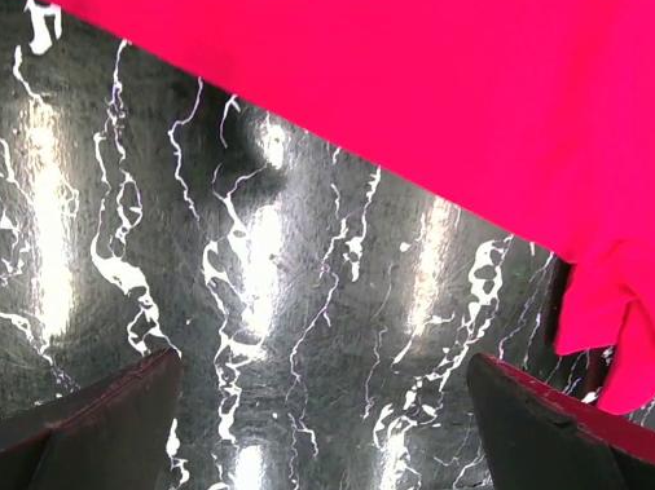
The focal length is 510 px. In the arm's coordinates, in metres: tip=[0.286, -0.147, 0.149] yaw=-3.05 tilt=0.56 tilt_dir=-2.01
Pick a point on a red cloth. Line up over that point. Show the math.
Red cloth: pixel (571, 111)
Where the gripper would land: (250, 240)
Gap right in the image ≈ 0.187 m
Gap up in the image ≈ 0.066 m
Image right, in the arm's axes = (cos(yaw), sin(yaw)) = (cos(-3.05), sin(-3.05)) = (-0.996, -0.091)
Image up, in the arm's axes = (-sin(yaw), cos(yaw)) = (0.091, -0.996)
Move = gap right · image right + gap up · image up = 0.187 · (-0.996, -0.091) + 0.066 · (0.091, -0.996) = (-0.180, -0.083) m
New position = tip + move = (0.286, -0.147) + (-0.180, -0.083) = (0.106, -0.230) m
Distance to move = √((-0.180)² + (-0.083)²) = 0.198 m
Lined up before moving (within 0.02 m)? 0.198 ≥ 0.02, so no
